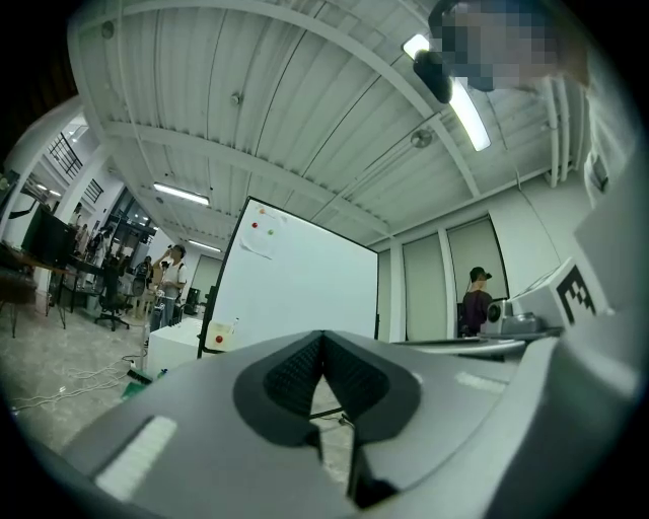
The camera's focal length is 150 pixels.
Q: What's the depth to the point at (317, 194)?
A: That's 206.1 cm.
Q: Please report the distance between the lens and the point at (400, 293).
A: 240.1 cm.
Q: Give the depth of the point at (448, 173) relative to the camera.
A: It's about 143.1 cm away.
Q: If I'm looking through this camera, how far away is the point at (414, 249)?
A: Looks like 250.9 cm.
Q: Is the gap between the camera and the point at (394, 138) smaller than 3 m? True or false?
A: True.
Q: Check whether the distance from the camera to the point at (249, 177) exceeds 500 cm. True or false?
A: False.
